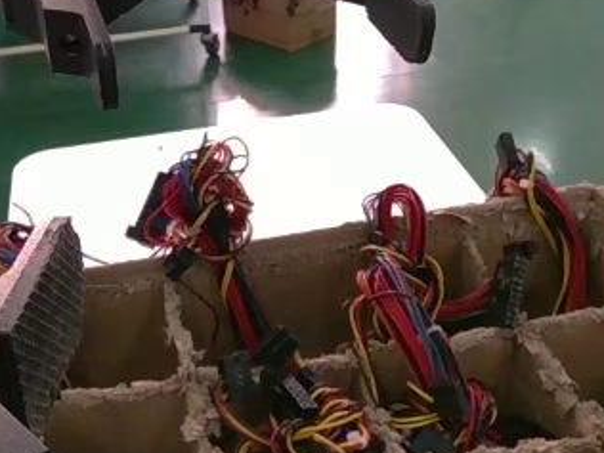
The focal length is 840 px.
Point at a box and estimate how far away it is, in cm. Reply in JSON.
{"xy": [281, 16], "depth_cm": 334.8}
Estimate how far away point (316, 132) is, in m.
1.15
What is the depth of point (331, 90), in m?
3.10
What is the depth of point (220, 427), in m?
0.41
